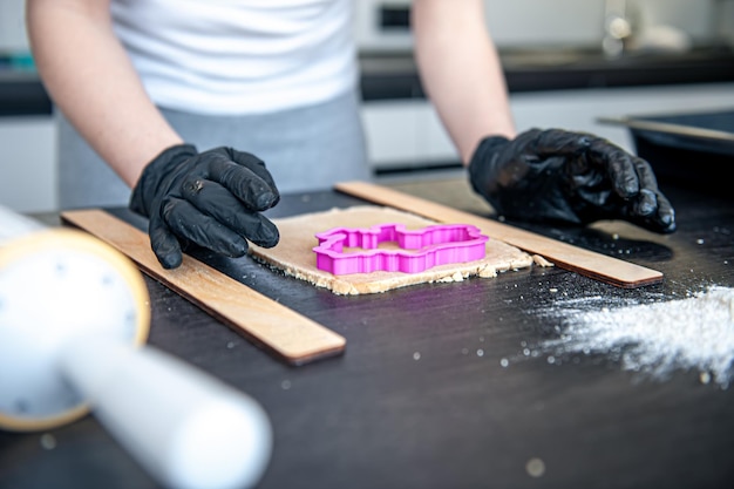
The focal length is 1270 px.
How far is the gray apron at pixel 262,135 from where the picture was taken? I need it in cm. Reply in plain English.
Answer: Estimated at 121.7 cm.
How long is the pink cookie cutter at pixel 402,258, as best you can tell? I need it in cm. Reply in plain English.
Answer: I make the pink cookie cutter at pixel 402,258 about 11.6 cm.
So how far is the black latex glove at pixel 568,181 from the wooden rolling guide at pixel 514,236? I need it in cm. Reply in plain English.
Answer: It comes to 7.3 cm.
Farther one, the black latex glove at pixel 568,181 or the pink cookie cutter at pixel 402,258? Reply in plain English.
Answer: That would be the black latex glove.
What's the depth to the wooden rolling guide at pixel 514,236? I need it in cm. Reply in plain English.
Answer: The depth is 93.4 cm.
